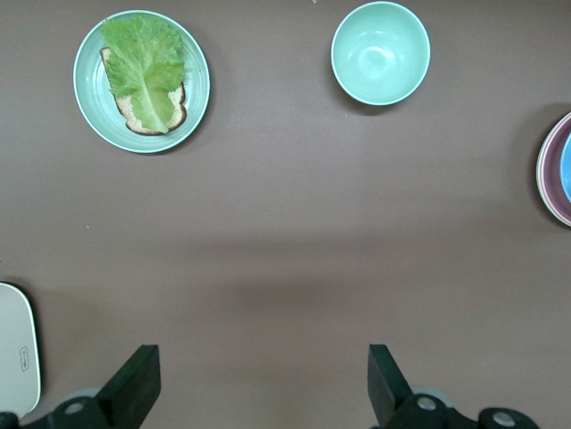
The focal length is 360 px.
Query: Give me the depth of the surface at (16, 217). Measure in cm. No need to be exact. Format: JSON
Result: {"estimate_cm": 57}
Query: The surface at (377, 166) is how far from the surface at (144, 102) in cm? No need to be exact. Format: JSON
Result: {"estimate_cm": 36}
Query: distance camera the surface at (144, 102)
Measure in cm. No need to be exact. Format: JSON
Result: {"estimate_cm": 51}
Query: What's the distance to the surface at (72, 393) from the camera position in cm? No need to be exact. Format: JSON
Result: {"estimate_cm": 61}
